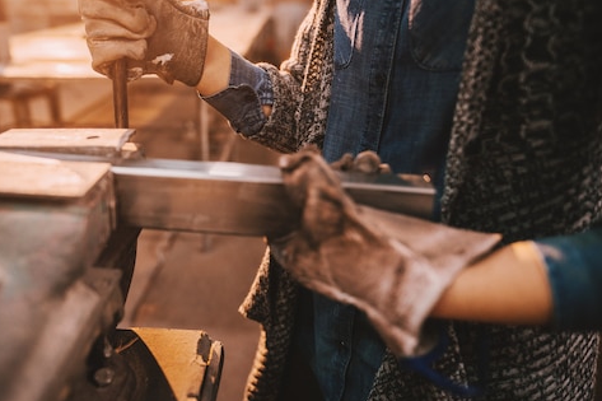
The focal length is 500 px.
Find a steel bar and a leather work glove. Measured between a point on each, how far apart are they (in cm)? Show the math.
Steel bar: at (214, 192), depth ≈ 53.8 cm
Leather work glove: at (371, 252), depth ≈ 47.0 cm
Offset in the image plane ≈ 15.8 cm
Depth offset = 53.8 − 47.0 = 6.8 cm
Straight-line distance = √(offset in the image plane² + depth offset²) = √(15.8² + 6.8²) = 17.2 cm
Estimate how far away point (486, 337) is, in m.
0.635
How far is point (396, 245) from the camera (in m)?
0.463
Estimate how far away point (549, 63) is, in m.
0.539
